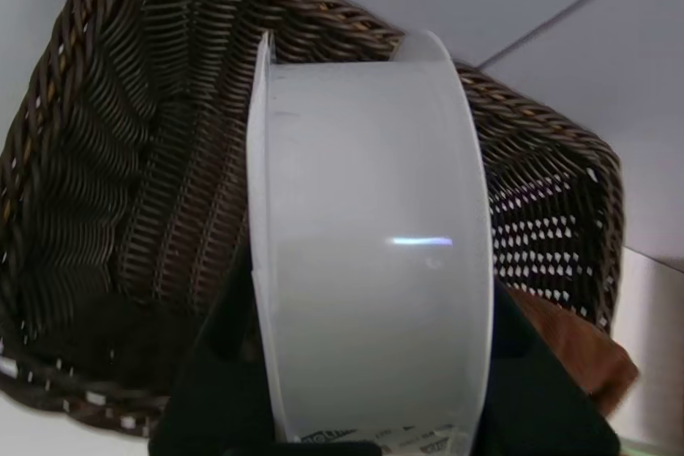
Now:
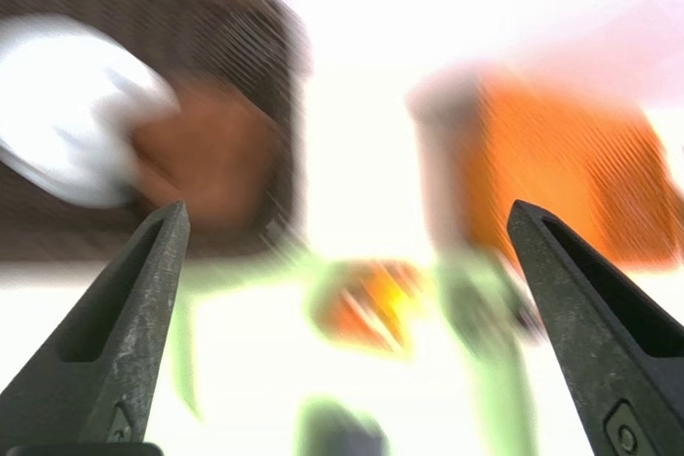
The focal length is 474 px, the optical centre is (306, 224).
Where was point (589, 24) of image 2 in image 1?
out of view
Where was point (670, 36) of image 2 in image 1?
out of view
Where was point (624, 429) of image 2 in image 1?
on the gripper
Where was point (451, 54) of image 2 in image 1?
out of view
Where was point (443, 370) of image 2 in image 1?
out of view
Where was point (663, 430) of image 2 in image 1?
on the gripper
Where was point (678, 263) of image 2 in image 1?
out of view
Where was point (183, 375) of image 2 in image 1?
out of view
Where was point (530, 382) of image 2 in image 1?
out of view
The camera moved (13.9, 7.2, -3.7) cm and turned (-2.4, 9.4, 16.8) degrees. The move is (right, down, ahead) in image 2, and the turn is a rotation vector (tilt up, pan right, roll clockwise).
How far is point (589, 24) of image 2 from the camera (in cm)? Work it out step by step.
Match in image 1: out of view, so can't triangulate
Estimated depth: about 41.3 cm
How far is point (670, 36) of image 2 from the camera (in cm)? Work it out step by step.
Match in image 1: out of view, so can't triangulate
Estimated depth: about 44.6 cm
